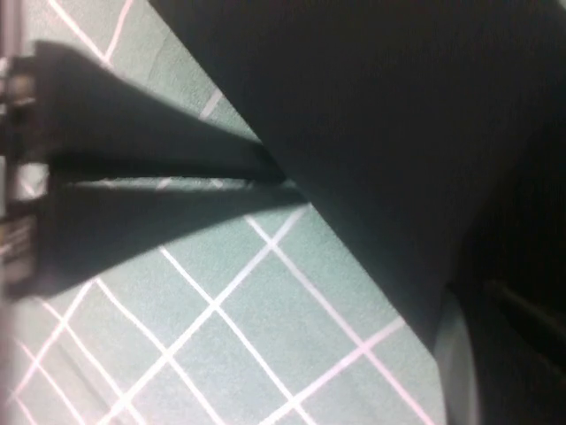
distance camera the spot at pixel <252, 405>
[inches] Format: JSON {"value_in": 8.8}
distance camera the spot at pixel <358, 192>
[inches] Format: JSON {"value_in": 6.1}
distance camera the spot at pixel <440, 142>
[inches] Format: JSON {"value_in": 5.5}
distance camera the spot at pixel <151, 246>
[inches] Format: JSON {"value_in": 5.3}
distance camera the spot at pixel <509, 180>
[inches] Format: JSON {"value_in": 5.2}
distance camera the spot at pixel <492, 172>
[inches] Format: JSON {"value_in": 5.3}
